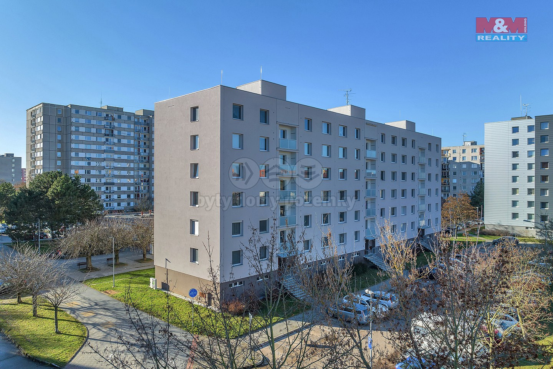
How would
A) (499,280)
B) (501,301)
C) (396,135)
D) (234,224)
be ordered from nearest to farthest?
(499,280)
(501,301)
(234,224)
(396,135)

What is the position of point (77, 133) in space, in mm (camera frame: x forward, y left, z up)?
(70875, 42617, 10891)

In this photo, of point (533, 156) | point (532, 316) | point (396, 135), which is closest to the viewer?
point (532, 316)

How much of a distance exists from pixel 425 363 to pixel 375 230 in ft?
89.7

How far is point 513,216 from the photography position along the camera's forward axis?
178 feet

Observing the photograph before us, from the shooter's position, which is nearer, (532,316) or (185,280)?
(532,316)

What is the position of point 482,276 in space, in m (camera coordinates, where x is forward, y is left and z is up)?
(7.92, -4.93, -2.20)

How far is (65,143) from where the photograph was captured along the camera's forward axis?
7100cm

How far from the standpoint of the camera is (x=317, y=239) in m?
28.9

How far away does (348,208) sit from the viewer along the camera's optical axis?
32.5m

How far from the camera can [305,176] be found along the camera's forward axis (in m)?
28.5

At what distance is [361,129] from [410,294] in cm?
2685

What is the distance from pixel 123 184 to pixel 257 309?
66.1 m

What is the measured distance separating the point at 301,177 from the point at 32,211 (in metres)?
35.0

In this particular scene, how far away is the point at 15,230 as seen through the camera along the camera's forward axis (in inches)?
1626

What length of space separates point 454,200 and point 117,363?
66451mm

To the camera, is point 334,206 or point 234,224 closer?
point 234,224

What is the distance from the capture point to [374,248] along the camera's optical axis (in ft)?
119

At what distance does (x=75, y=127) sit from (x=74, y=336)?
64653mm

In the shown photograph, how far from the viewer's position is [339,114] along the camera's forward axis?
104 feet

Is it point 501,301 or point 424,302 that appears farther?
point 501,301

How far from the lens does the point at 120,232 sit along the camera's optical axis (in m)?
33.9

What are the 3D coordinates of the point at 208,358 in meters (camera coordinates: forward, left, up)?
(6.36, 1.30, -3.34)
